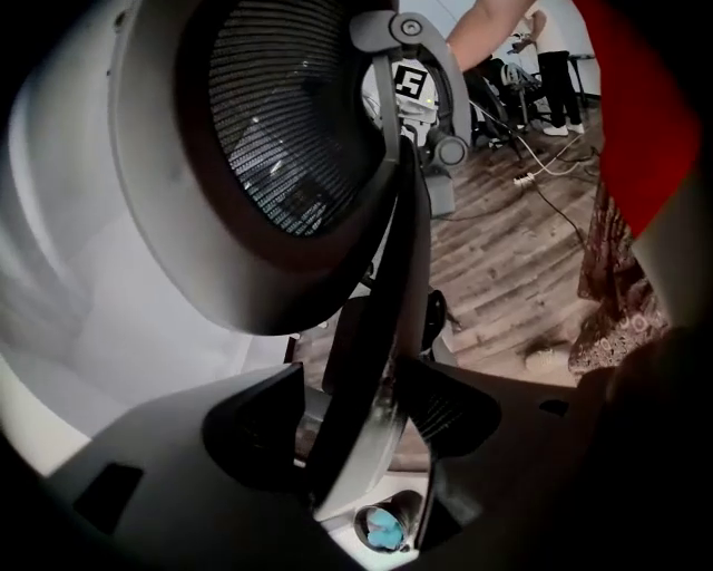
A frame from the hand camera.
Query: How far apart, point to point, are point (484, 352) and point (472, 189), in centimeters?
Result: 157.6 cm
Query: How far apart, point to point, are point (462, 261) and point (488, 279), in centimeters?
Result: 24.7 cm
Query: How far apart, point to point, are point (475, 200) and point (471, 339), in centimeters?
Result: 130.1 cm
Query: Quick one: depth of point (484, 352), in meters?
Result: 0.752 m
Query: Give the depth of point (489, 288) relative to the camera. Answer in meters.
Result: 0.900 m
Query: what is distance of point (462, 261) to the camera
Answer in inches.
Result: 44.3 in
